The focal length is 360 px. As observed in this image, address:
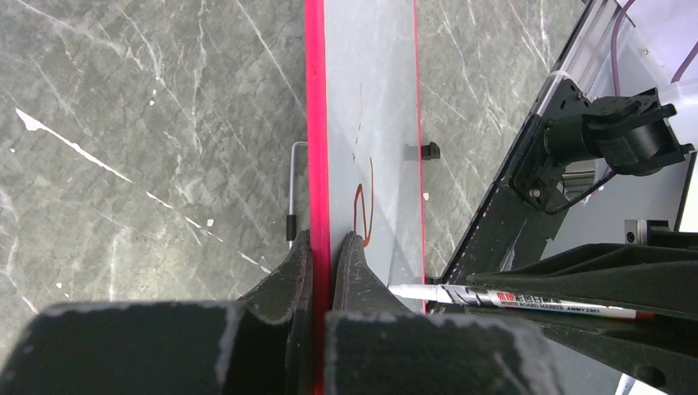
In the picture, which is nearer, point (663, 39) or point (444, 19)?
point (444, 19)

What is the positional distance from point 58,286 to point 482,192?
456 millimetres

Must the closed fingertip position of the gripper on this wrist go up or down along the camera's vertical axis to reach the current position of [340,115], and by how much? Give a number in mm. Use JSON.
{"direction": "up", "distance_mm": 50}

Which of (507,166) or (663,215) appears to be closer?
(507,166)

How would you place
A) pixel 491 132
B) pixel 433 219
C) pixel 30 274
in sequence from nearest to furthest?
pixel 30 274 < pixel 433 219 < pixel 491 132

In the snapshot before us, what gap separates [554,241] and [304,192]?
0.368 meters

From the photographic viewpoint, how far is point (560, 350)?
1.632ft

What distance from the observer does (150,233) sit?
1.044 ft

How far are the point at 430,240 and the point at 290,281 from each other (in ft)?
1.168

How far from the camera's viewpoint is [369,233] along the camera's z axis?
0.183m

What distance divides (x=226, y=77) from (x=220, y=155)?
3.03 inches

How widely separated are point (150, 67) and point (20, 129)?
114mm

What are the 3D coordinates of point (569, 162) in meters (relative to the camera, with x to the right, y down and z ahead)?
(0.303, -0.051, 0.483)

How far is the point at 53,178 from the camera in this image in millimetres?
294

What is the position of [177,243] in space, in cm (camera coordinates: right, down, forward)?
(-15.7, 4.1, 32.6)

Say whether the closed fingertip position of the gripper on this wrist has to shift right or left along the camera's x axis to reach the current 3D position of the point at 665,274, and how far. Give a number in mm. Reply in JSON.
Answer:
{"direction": "right", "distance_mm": 130}

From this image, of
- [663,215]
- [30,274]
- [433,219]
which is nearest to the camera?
[30,274]

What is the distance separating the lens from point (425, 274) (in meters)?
0.419

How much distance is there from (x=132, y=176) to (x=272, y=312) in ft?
0.998

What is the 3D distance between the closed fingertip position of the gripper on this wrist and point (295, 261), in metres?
0.043

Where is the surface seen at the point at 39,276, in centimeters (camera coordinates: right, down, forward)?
(-25.3, 6.2, 28.7)

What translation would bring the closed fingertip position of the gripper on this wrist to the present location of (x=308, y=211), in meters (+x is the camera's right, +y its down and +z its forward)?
(-0.036, -0.006, 0.225)

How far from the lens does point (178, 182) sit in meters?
0.328

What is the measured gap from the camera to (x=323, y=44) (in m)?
0.124

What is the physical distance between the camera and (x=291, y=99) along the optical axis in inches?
14.63

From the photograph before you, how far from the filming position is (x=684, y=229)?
58.5 cm

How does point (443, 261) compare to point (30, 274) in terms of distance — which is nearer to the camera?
point (30, 274)
